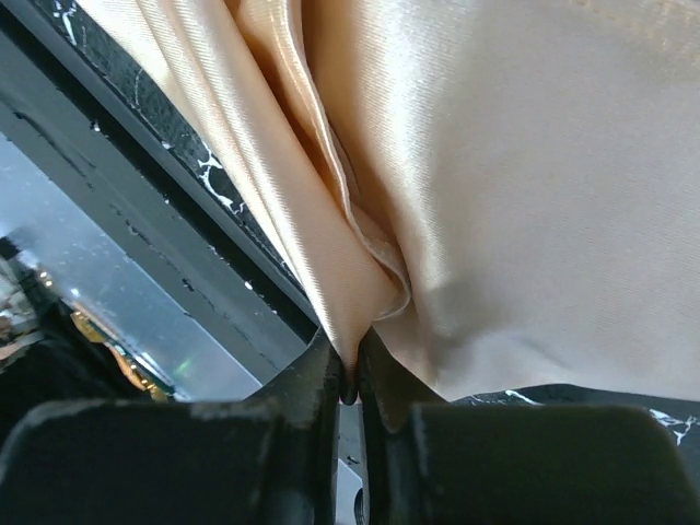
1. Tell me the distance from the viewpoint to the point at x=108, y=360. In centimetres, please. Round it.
~91 cm
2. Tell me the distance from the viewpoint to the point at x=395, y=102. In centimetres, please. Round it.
~10 cm
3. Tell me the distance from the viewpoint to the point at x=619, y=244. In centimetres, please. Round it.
~10 cm
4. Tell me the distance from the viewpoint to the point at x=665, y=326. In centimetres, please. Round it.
~11 cm
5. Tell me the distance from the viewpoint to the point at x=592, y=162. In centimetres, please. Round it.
~9 cm
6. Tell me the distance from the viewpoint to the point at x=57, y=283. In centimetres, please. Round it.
~60 cm
